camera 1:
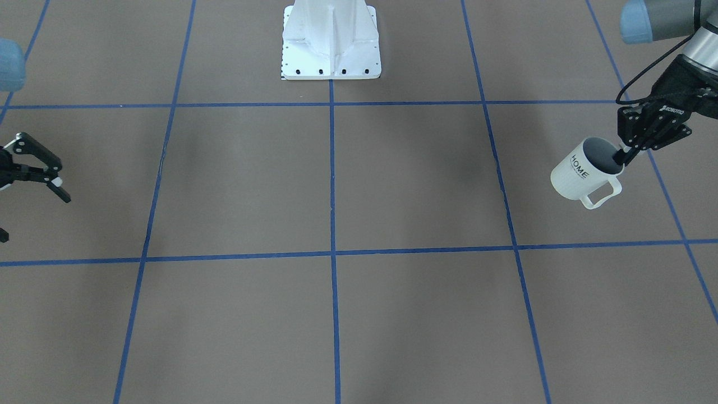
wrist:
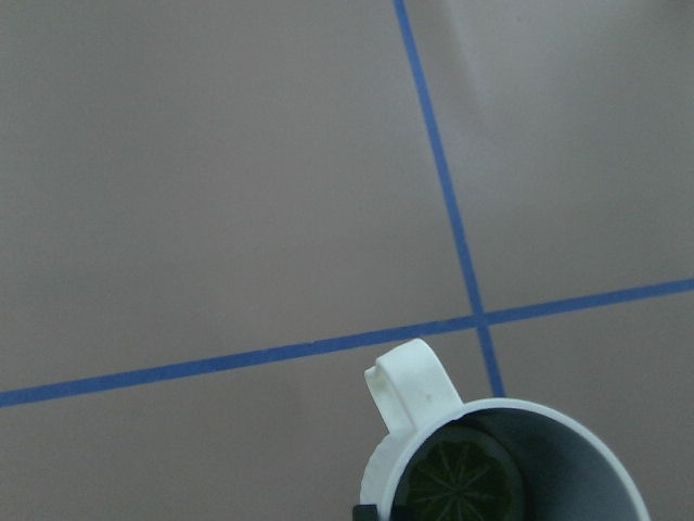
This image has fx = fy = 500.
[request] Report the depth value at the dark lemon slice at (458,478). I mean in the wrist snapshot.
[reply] The z-distance from the camera to the dark lemon slice at (458,478) is 21.8 cm.
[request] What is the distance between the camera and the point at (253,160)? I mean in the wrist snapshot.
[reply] The camera depth at the point at (253,160) is 41.6 cm.
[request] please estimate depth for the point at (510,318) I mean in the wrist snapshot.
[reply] The point at (510,318) appears at a camera distance of 39.9 cm.
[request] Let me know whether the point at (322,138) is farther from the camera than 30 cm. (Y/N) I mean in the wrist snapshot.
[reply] Y.
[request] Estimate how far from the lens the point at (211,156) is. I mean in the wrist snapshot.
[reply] The camera depth at the point at (211,156) is 41.2 cm.
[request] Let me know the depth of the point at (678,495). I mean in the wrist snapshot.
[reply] The camera is separated from the point at (678,495) by 37.1 cm.
